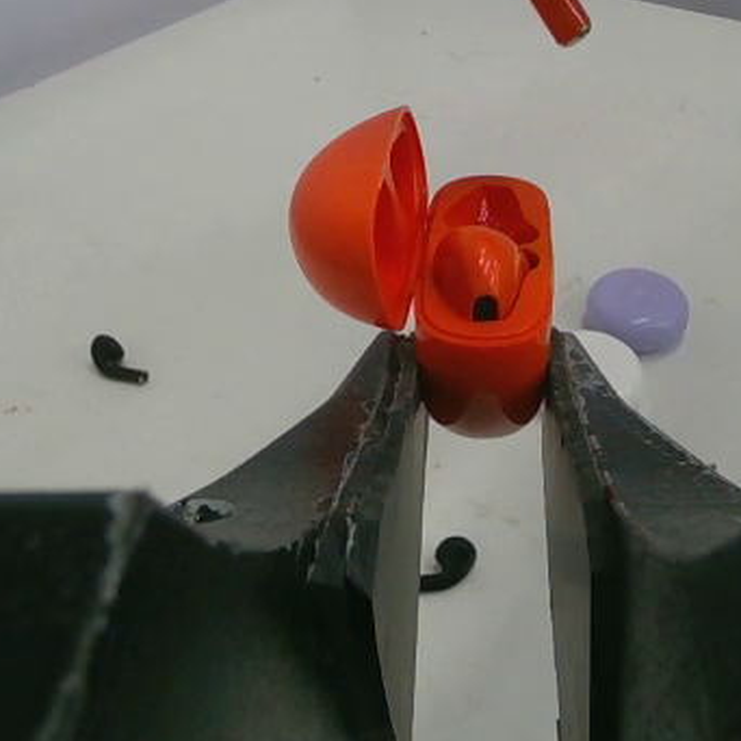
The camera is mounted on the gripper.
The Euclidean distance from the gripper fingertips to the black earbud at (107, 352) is 12 in.
